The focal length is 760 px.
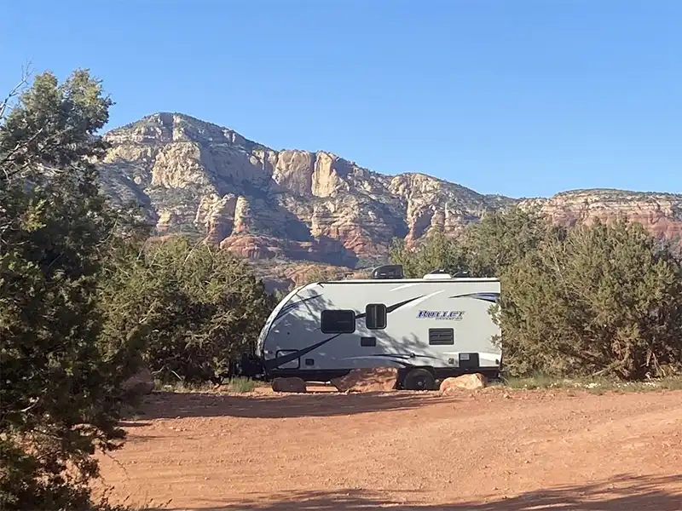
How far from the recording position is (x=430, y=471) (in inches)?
358

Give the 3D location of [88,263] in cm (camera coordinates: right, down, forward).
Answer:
(-316, 10, 955)

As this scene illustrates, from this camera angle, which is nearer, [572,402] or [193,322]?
[572,402]

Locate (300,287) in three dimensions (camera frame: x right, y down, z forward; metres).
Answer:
(-1.05, 0.83, 19.89)

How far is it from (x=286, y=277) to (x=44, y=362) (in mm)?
58672

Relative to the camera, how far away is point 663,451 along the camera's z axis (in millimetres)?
9367

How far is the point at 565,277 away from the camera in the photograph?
19328 mm

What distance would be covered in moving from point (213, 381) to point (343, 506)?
45.5 feet

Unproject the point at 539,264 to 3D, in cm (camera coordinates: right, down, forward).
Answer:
(551, 25, 2125)

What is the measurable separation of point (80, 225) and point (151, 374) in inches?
271

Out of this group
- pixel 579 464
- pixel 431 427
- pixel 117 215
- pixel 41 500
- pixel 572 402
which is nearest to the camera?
pixel 41 500

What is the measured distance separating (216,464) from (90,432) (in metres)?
3.18

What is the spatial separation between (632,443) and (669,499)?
2.54m

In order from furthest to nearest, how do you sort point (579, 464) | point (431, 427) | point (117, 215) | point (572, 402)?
point (117, 215) → point (572, 402) → point (431, 427) → point (579, 464)

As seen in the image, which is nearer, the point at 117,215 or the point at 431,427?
the point at 431,427

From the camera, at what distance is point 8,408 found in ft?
19.4

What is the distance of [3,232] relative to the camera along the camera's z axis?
709 centimetres

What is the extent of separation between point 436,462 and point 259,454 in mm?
2314

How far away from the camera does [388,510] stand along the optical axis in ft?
23.5

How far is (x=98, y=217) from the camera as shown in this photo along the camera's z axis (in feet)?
53.2

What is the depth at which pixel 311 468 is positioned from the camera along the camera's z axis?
9.19 m

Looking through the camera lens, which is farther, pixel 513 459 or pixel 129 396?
pixel 513 459

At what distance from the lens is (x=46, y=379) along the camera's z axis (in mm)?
5961
